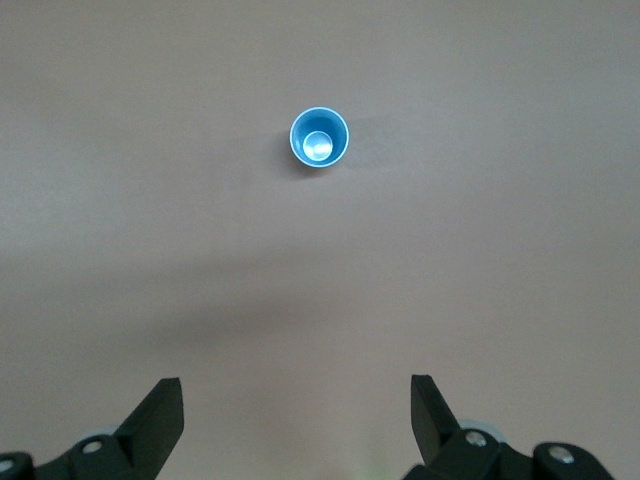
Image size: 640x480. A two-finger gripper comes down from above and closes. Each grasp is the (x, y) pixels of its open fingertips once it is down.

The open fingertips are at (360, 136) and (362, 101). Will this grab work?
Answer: No

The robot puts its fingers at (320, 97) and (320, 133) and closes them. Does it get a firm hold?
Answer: Yes

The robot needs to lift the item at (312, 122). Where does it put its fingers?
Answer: [[287, 126], [350, 127]]

